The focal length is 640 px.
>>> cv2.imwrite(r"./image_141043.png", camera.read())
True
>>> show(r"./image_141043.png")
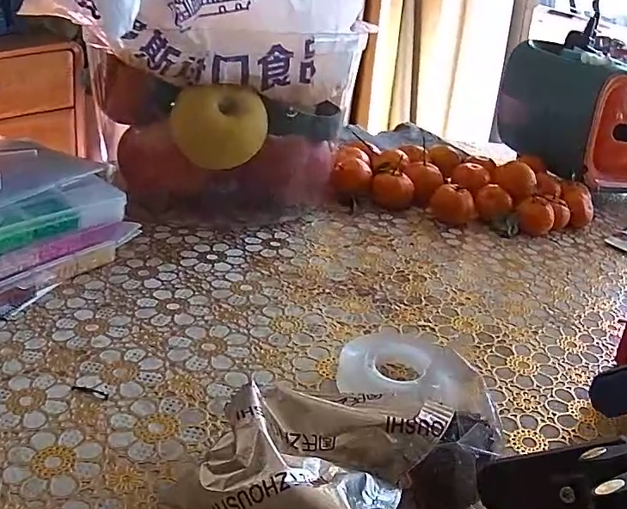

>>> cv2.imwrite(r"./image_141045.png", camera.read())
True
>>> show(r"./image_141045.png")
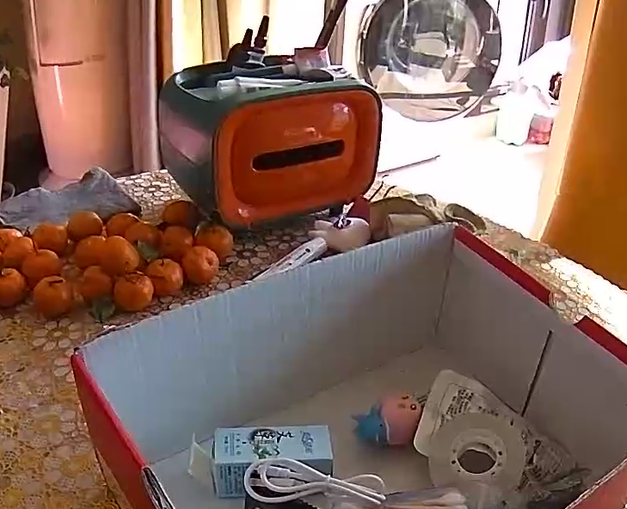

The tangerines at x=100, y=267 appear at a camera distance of twenty-one inches.
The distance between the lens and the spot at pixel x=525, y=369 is seventeen inches.
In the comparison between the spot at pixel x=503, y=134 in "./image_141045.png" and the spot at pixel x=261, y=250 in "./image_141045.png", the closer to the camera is the spot at pixel x=261, y=250 in "./image_141045.png".
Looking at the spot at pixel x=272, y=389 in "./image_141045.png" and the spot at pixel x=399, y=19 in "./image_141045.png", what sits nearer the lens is the spot at pixel x=272, y=389 in "./image_141045.png".
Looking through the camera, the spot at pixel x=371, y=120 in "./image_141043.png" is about sixty-two inches away.
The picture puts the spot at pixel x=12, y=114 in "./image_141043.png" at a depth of fifty-four inches.
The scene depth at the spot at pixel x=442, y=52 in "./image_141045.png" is seventy-five inches.
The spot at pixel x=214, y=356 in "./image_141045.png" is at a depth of fifteen inches.
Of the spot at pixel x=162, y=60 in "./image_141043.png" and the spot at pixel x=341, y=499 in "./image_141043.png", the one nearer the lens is the spot at pixel x=341, y=499 in "./image_141043.png".
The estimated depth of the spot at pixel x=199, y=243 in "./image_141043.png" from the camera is seventeen inches.
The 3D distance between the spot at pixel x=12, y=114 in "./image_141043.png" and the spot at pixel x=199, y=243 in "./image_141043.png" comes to forty-six inches.
